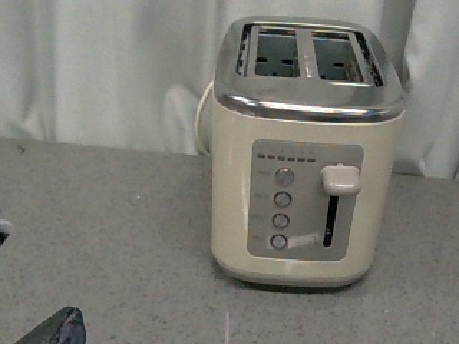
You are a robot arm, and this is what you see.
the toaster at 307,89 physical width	14.1 centimeters
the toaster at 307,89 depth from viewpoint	42.9 centimeters
